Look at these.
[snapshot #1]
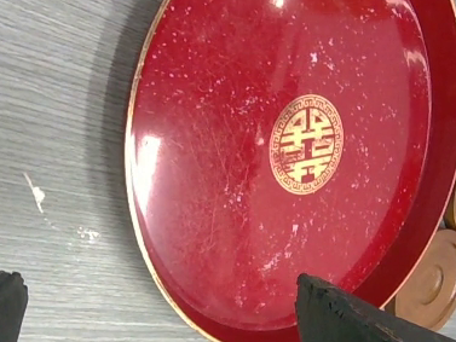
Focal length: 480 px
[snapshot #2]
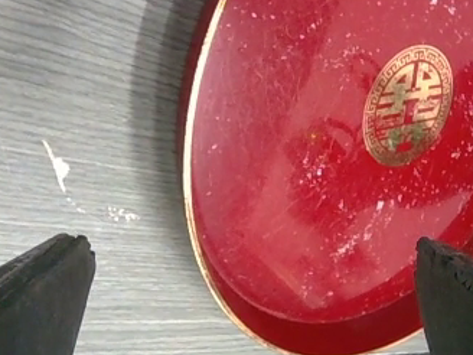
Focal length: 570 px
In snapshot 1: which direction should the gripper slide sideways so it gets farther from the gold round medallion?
left

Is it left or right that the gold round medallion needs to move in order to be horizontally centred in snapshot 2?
left

